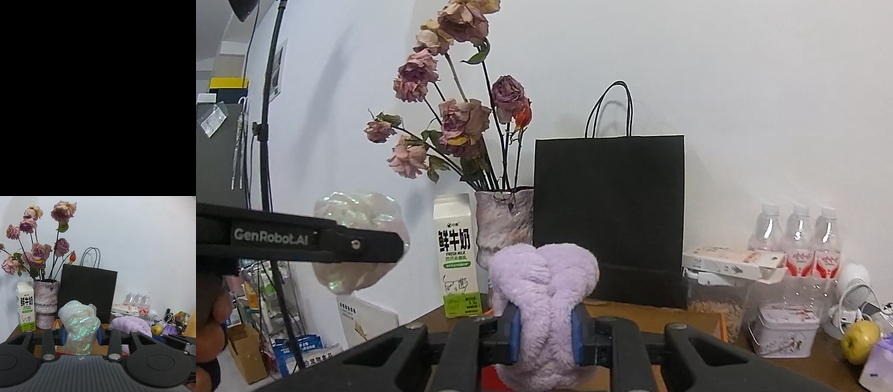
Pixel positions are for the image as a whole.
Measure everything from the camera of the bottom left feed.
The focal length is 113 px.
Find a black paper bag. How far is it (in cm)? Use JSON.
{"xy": [88, 292], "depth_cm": 51.1}
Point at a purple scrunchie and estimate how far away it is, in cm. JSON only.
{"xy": [131, 325], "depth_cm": 18.1}
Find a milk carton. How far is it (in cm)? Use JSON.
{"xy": [26, 307], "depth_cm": 45.3}
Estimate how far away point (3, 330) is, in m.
0.637
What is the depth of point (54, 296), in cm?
50.4
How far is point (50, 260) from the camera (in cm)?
56.6
